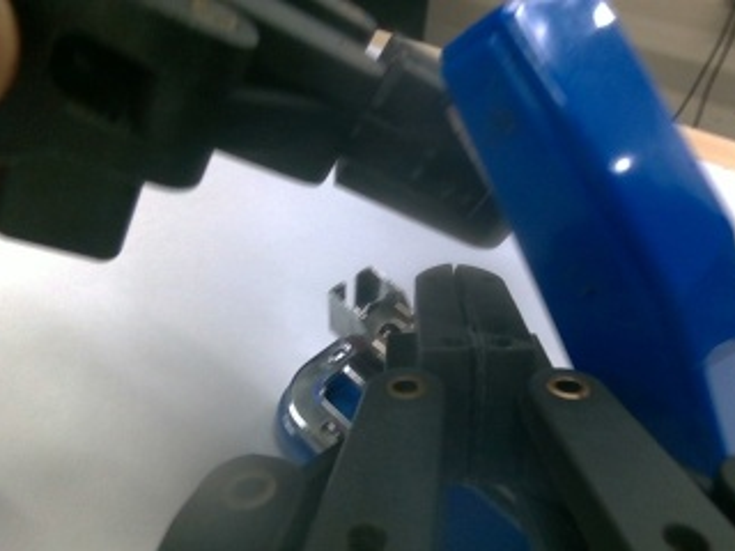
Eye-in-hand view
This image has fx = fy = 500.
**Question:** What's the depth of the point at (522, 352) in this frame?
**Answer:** 0.085 m

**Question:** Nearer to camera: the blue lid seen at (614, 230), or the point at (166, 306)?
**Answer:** the blue lid seen at (614, 230)

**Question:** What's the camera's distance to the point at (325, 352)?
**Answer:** 0.142 m

